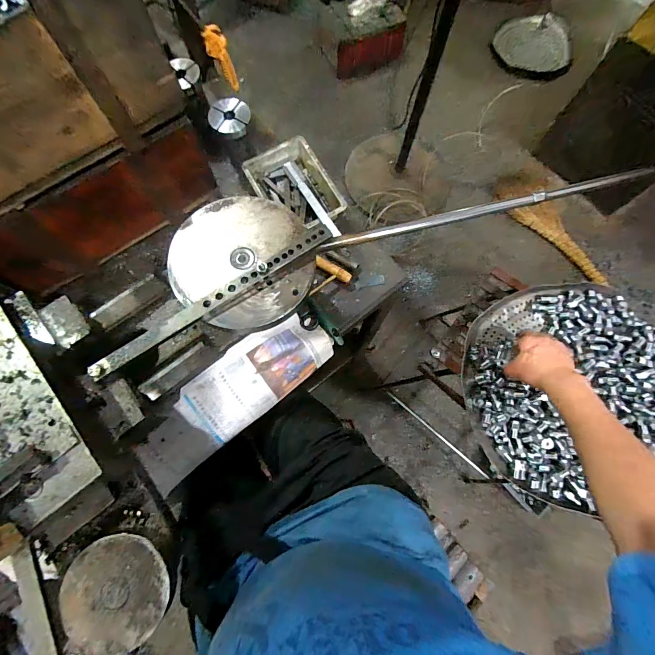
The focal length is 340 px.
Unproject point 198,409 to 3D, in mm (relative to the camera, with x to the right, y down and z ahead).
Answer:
(-192, 121, 507)

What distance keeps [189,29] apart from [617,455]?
932 mm

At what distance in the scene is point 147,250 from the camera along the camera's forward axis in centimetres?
61.5

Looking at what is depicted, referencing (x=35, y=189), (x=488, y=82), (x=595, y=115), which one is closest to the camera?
(x=35, y=189)

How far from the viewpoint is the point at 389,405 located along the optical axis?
1240 mm

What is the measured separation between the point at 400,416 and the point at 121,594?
40.18 inches

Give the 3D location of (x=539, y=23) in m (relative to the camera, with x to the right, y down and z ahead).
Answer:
(1.063, -1.526, 1.710)

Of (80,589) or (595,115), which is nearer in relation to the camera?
(80,589)

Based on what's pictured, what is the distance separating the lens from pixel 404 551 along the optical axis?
45.6cm

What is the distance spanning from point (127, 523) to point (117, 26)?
52.7 centimetres

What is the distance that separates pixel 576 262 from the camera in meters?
1.43

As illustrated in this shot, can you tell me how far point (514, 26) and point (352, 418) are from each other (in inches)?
84.38

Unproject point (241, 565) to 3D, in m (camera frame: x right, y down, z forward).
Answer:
(-0.119, 0.329, 0.471)

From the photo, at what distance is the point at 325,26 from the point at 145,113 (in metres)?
1.56

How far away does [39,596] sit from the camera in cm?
31.1

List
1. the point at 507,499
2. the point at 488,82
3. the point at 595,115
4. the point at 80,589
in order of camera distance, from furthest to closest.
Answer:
1. the point at 488,82
2. the point at 595,115
3. the point at 507,499
4. the point at 80,589

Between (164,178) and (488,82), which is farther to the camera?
(488,82)

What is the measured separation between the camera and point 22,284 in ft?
1.68

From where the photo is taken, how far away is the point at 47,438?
1.087 ft

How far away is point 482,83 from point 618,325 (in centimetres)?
203.4

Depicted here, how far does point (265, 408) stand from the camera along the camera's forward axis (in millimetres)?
544

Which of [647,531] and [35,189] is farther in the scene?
[35,189]

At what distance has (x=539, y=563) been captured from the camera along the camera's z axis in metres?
1.06
